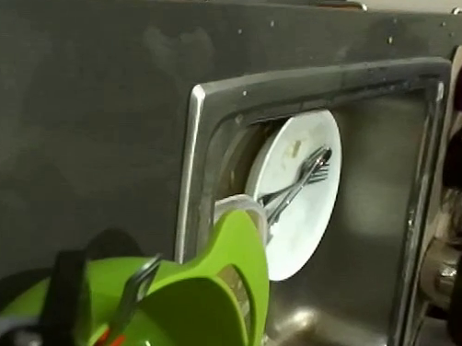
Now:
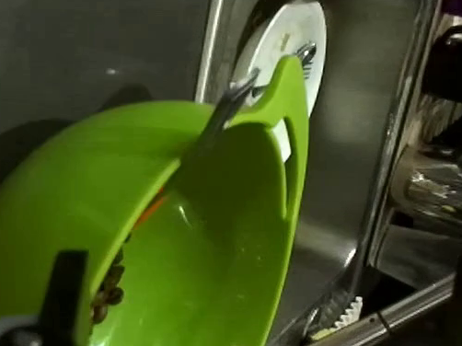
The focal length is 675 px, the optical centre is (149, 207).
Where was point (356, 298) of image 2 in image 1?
out of view
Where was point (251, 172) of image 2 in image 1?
[208, 310]
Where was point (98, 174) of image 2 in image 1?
hidden
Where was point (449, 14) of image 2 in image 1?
out of view
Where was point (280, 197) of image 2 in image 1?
[240, 330]
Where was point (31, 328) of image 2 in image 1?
on the gripper
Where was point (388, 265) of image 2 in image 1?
out of view
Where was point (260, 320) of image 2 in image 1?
out of view
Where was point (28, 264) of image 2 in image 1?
out of view
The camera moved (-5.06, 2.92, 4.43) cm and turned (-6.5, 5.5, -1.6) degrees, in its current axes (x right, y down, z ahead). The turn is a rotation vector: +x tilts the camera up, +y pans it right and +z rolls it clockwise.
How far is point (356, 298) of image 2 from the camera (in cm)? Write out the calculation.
In image 1: out of view, so can't triangulate
Depth by eye: about 96.5 cm
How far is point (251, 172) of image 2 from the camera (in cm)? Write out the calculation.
In image 1: (208, 310)
Lens distortion: small
Without the rotation = (208, 310) rotated by (6.5, -5.5, 1.6) degrees = (141, 233)
Parallax in x = 141 - 251 = -110 px
Pixels from centre = 141 - 149 = -8 px
Depth = (focal length * move right - pixels from centre * move ahead) / parallax = (675 * (-5.06) - (-8) * 4.43) / (-110) = (-3415.5 - (-35.44)) / (-110) = -3380.06 / (-110) = 30.7 cm
